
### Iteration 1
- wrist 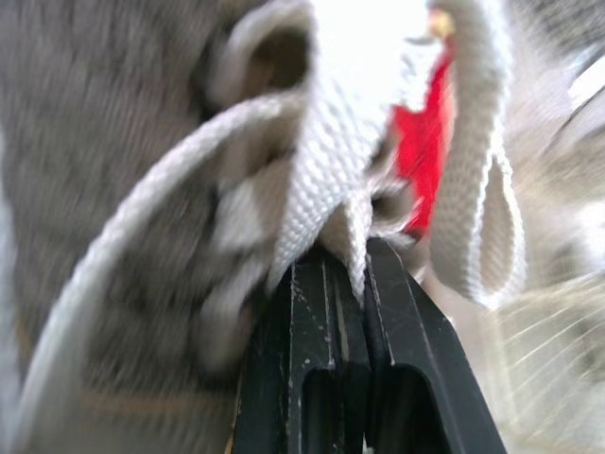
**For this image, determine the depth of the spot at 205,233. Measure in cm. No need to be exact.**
8

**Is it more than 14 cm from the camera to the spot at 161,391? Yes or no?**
No.


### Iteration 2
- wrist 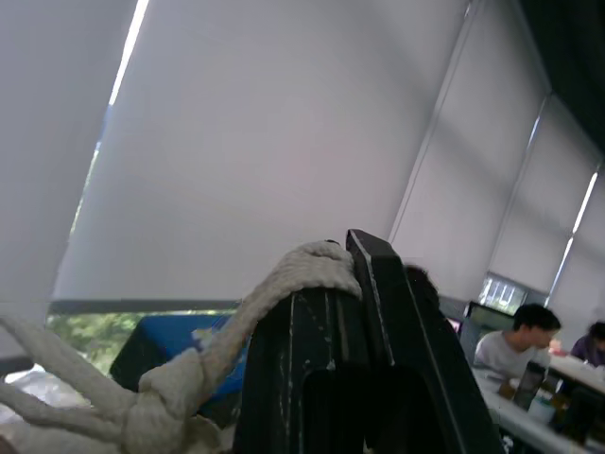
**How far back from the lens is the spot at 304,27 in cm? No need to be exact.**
88

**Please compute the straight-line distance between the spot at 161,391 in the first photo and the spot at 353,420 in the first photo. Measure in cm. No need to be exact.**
5


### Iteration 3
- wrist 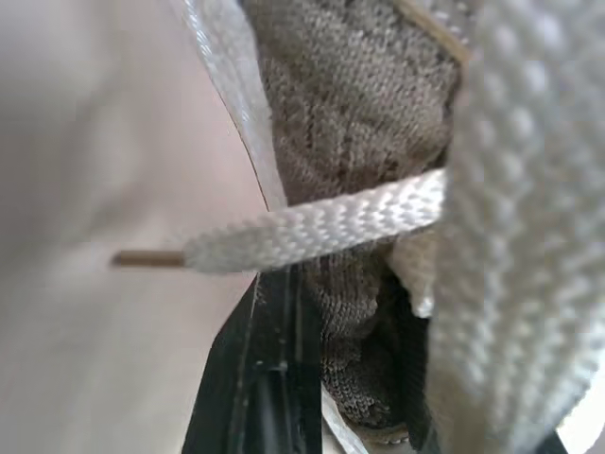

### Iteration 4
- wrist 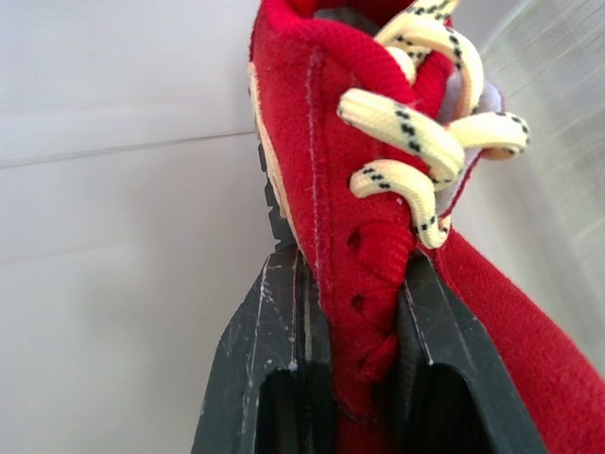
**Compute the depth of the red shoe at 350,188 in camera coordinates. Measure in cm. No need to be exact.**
7

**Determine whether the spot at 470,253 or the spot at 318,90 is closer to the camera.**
spot at 318,90

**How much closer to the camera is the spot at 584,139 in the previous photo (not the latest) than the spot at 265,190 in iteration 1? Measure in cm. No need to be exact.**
3

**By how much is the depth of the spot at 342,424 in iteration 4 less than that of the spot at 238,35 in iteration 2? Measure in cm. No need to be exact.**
73

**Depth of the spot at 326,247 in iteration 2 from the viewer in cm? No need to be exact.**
9

